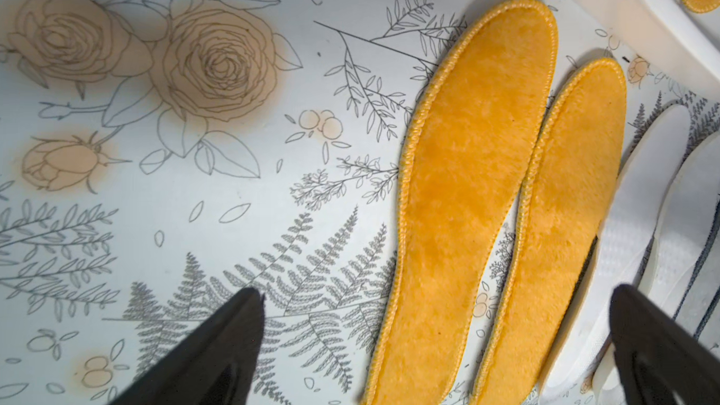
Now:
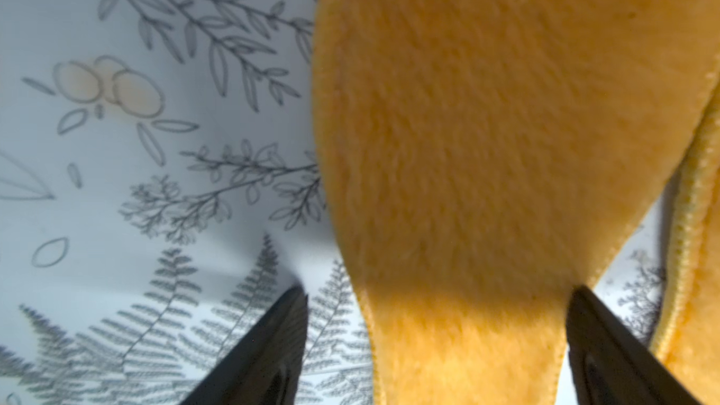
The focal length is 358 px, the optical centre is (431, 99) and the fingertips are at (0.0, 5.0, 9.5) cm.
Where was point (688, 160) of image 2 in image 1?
[525, 177]
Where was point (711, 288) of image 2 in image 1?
[531, 235]
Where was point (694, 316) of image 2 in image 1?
[525, 253]
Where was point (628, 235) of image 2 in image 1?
[504, 209]
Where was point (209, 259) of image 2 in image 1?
[322, 220]
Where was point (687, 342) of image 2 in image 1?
[523, 268]
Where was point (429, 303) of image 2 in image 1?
[431, 241]
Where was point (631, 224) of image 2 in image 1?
[506, 203]
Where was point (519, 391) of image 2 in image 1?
[460, 299]
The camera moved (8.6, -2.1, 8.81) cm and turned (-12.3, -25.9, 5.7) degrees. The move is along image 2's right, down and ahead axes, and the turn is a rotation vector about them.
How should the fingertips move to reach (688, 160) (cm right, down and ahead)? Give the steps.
In image 1: (525, 177)
Lens distortion: small, but non-square pixels can throw off triangulation
Depth by eye ≈ 7.8 cm
Right of the camera = (x - centre x) * depth / focal length = (688 - 431) * 7.8 / 358 = 5.6 cm
Down from the camera = (y - centre y) * depth / focal length = (160 - 99) * 7.8 / 358 = 1.3 cm
Offset = (right, down, depth) - fingertips = (5.6, 1.3, 7.8) - (0.0, 5.0, 9.5) = (5.6, -3.7, -1.7) cm
Is that point where the fingertips would close? no
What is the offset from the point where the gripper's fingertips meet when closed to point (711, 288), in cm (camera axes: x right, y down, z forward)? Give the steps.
In image 1: (531, 235)
Lens distortion: small
Without the rotation = (531, 235) rotated by (12.3, 25.9, -5.7) degrees = (747, 155)
Parallax in y = 155 - 288 = -133 px
Pixels from centre = 155 - 99 = 56 px
Depth = (focal length * move down - pixels from centre * move ahead) / parallax = (358 * (-2.1) - 56 * 8.81) / (-133) = (-751.8 - 493.36) / (-133) = -1245.16 / (-133) = 9.4 cm
Right of the camera ≈ 7.4 cm
Down from the camera ≈ 4.6 cm
Offset = (right, down, depth) - fingertips = (7.4, 4.6, 9.4) - (0.0, 5.0, 9.5) = (7.4, -0.4, -0.1) cm
Is that point where the fingertips would close? no
